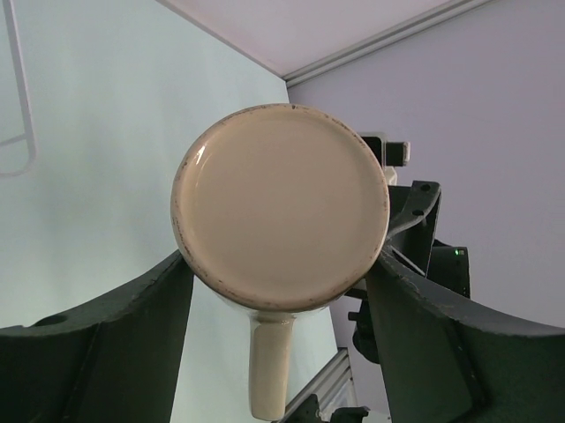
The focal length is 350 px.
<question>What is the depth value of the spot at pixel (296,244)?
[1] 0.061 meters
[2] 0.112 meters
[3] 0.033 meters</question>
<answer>[2]</answer>
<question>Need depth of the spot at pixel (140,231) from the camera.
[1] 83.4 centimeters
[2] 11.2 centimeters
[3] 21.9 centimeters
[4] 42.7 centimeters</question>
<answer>[4]</answer>
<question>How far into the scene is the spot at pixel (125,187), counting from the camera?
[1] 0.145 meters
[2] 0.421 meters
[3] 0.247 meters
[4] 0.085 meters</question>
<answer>[2]</answer>
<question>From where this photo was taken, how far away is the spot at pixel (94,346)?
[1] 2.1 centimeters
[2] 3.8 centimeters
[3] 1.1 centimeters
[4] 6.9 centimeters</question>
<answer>[4]</answer>
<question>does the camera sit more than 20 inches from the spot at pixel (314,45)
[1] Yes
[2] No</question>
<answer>[1]</answer>
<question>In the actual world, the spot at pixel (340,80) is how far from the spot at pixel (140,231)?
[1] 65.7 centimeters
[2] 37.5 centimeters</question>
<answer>[1]</answer>
